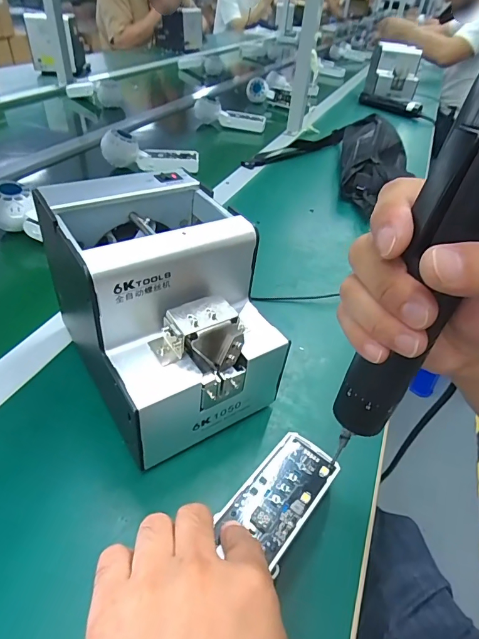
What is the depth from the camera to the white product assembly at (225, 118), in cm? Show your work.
Edges: (193, 106), (266, 123)
True size parallel to the image plane ≈ 17.4 cm
Apparent size = √((266 - 193)² + (123 - 106)²) = 75 px
Focal length ≈ 400 px
Distance = focal length · true size / apparent size = 400 · 17.4 / 75 = 92.8 cm
